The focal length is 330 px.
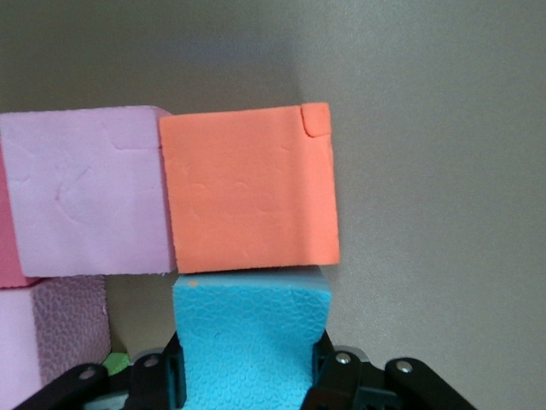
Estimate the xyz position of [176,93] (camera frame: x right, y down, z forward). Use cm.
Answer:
(-5.3, -6.1, 17.8)

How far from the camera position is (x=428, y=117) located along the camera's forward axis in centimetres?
17.4

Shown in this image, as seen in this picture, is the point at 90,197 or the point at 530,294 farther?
the point at 530,294

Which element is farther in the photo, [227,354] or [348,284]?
[348,284]

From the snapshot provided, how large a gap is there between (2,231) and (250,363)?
108 mm

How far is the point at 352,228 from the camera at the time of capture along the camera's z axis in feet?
0.594

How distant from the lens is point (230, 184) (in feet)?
0.395

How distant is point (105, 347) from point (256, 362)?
0.111 m

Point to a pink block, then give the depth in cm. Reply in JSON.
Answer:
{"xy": [81, 201], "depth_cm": 12.2}

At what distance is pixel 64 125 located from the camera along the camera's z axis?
0.120m

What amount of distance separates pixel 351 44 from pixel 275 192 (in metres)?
0.103

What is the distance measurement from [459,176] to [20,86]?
245mm

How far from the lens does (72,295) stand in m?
0.156

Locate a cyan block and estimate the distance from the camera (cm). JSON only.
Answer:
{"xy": [249, 329], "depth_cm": 12.1}

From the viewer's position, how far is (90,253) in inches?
4.89

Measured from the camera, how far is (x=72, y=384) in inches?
3.93

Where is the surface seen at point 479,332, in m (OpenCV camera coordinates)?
(0.115, 0.071, 0.184)

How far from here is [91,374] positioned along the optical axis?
0.104 m
